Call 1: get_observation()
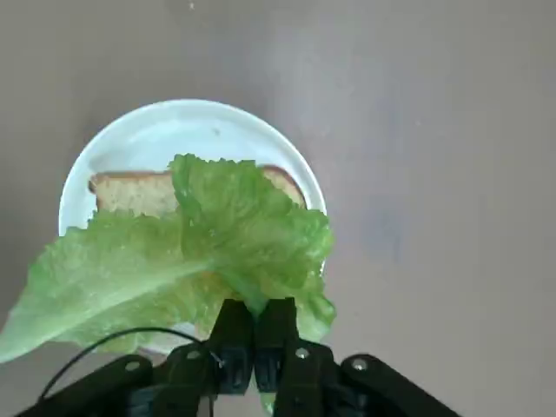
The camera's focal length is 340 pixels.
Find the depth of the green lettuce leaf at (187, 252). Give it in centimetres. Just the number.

15.2

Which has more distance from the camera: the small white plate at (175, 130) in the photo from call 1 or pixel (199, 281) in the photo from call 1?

small white plate at (175, 130) in the photo from call 1

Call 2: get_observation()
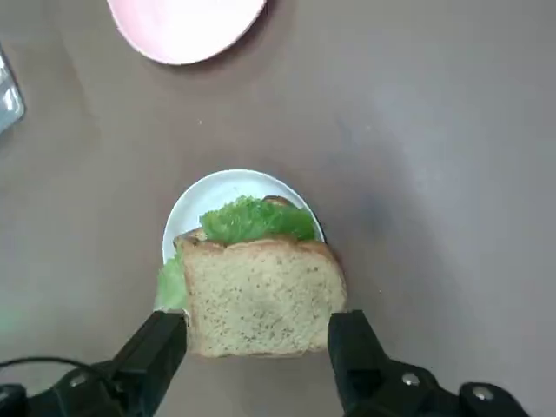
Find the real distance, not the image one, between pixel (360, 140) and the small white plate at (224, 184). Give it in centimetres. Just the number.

14.5

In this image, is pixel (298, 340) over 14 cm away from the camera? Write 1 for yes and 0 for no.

1

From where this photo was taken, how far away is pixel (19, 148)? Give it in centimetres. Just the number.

46.1

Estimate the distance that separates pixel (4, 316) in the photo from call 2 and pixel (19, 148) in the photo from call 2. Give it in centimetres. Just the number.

25.2

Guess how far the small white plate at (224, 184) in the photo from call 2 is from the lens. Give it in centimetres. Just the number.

35.4

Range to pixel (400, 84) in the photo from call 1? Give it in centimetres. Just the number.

23.9

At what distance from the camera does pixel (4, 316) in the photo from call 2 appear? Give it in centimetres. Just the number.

49.8

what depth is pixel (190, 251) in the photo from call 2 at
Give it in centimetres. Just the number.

28.6

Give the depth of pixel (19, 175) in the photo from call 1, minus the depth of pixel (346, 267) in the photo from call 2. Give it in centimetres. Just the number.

-9.6

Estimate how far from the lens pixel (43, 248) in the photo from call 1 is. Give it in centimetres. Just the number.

24.9

